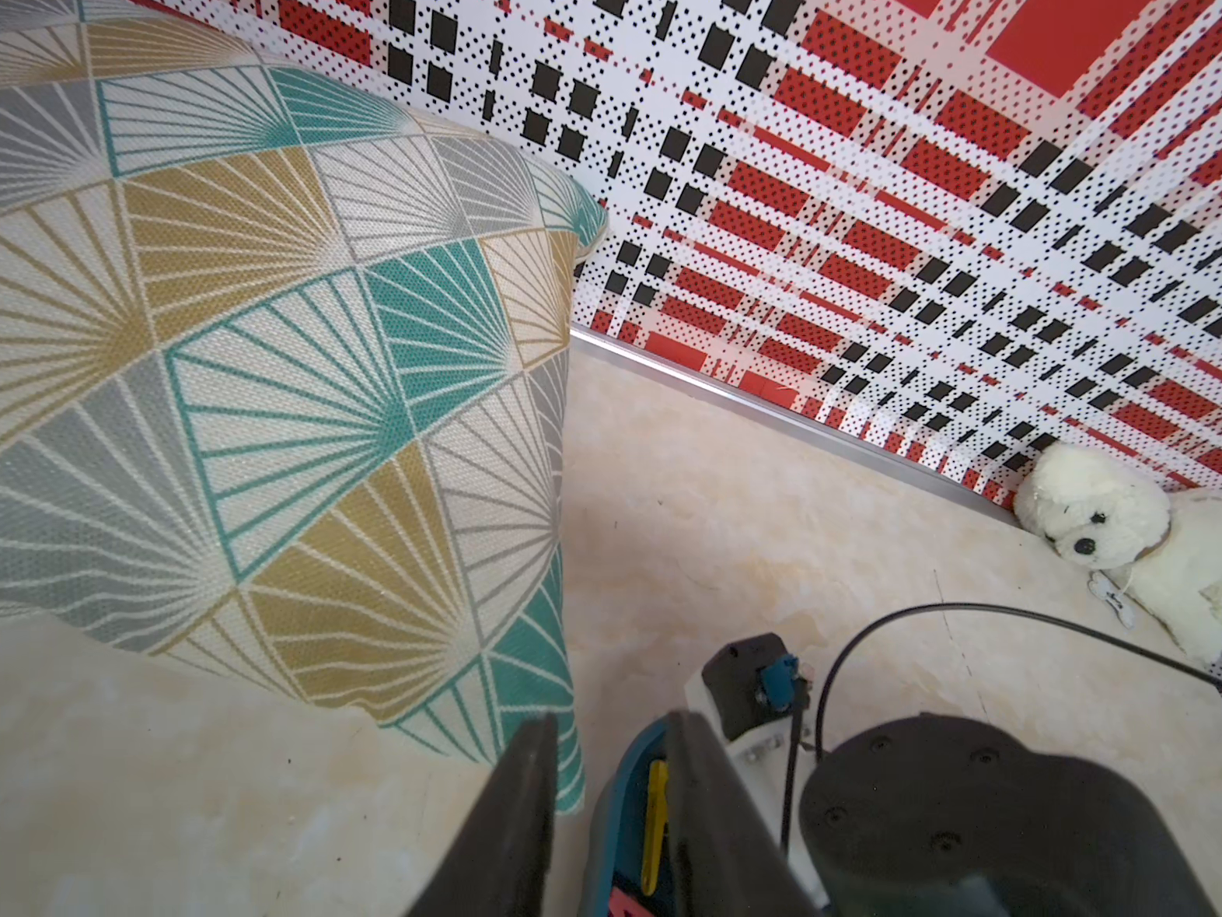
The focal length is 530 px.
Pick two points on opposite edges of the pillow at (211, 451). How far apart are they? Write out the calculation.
True span ≈ 26.9 cm
Opposite edges: (158, 657), (309, 72)
Span in pixels = √((309 - 158)² + (657 - 72)²) = 604 px
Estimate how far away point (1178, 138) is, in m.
0.38
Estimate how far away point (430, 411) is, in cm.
20.5
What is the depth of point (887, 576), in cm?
47.9
